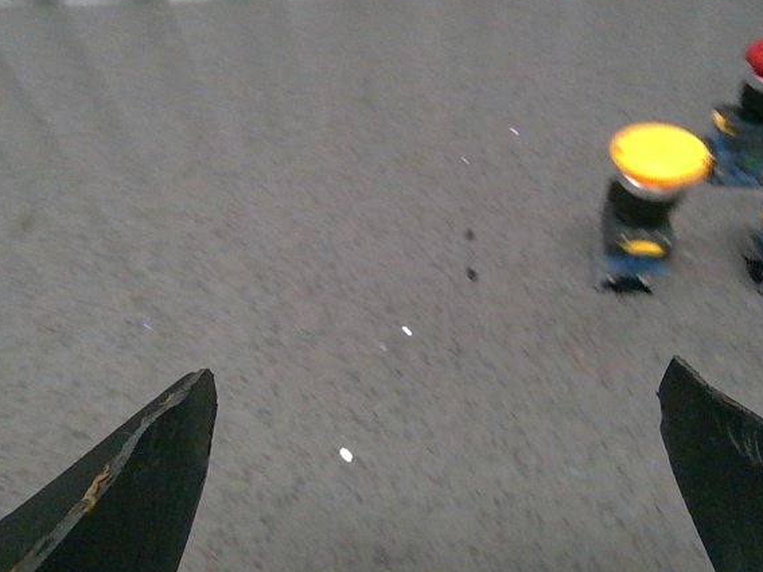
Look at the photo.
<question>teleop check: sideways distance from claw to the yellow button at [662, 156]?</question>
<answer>11.0 cm right</answer>
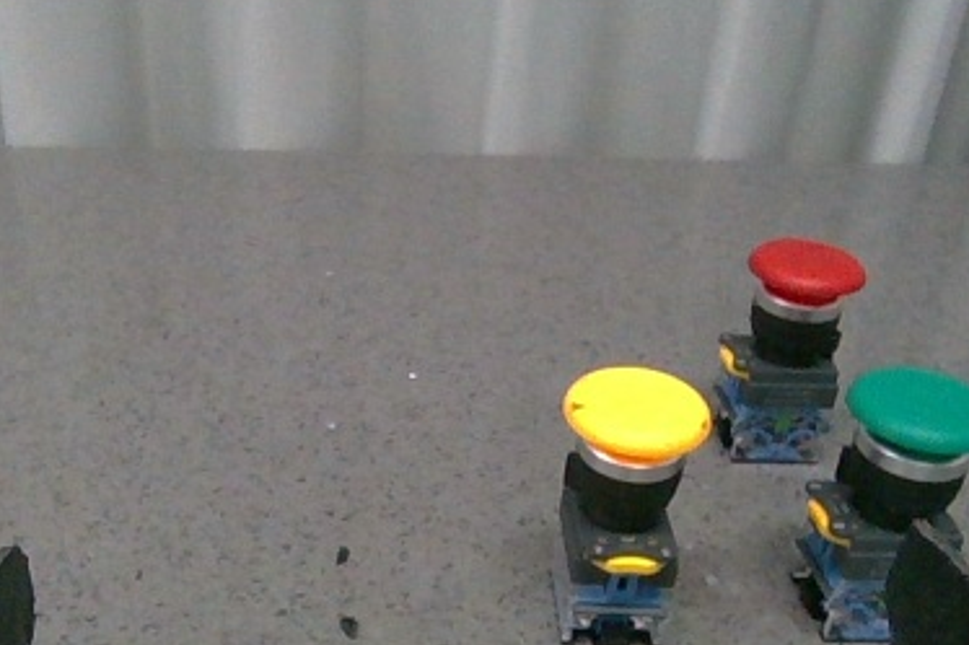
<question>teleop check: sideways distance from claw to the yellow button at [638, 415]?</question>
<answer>6.8 cm right</answer>
